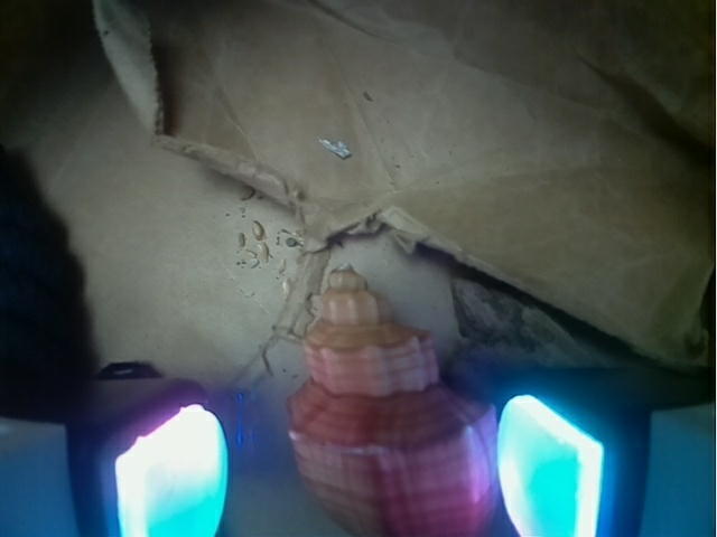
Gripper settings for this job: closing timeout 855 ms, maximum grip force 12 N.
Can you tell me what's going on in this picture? A pinkish-orange spiral seashell sits between two brightly glowing gripper fingers, with crumpled, torn-edged brown paper behind it.
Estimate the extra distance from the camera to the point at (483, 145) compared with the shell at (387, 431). 2.3 centimetres
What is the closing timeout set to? 855 ms
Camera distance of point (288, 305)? 7.6 centimetres
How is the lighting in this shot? It is dim overall, with bright cyan and magenta glare on the gripper fingers.
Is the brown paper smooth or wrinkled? Wrinkled
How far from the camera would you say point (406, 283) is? 7.7 centimetres
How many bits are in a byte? Eight bits
